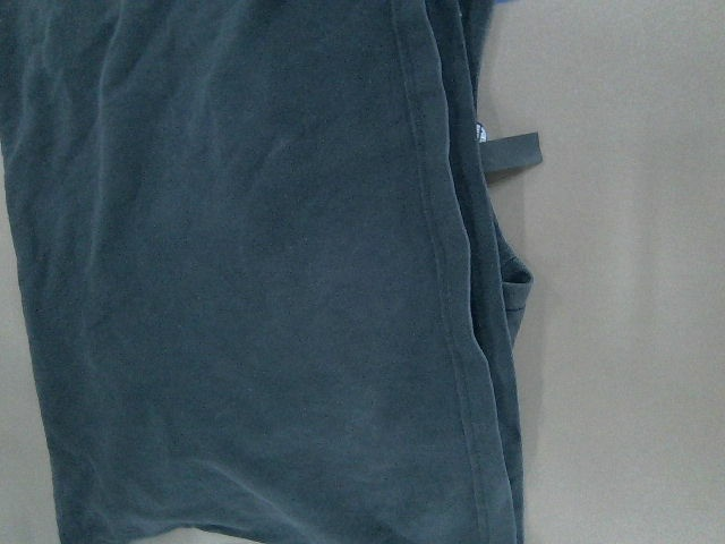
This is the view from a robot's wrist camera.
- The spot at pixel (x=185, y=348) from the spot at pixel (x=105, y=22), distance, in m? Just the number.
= 0.221
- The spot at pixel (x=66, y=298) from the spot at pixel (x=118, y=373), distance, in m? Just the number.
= 0.069
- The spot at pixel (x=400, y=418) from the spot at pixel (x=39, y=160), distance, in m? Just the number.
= 0.311
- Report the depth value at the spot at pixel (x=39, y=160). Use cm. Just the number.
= 37.4
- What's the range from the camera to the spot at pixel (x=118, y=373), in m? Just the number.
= 0.365
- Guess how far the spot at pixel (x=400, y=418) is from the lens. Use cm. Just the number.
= 31.3
